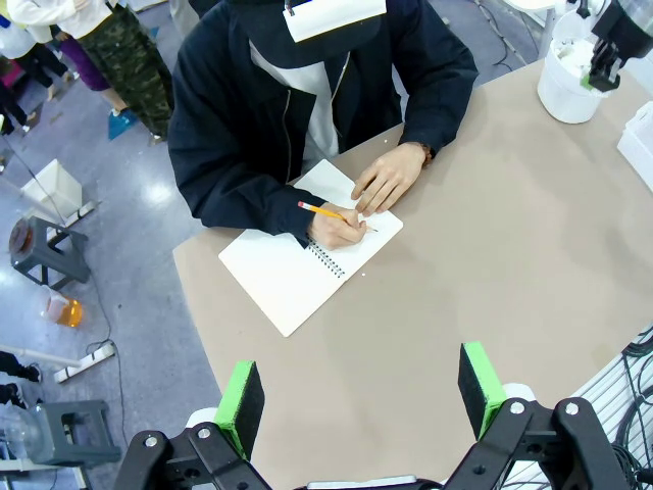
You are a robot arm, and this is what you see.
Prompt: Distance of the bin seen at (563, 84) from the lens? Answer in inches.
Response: approx. 21.8 inches

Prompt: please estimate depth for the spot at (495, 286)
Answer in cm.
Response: approx. 56.1 centimeters

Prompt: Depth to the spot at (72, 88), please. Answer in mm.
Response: approx. 2660 millimeters

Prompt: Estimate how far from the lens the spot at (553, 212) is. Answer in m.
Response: approx. 0.578 meters

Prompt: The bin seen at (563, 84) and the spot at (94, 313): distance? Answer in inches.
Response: approx. 86.6 inches

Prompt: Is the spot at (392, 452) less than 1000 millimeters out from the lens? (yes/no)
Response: yes

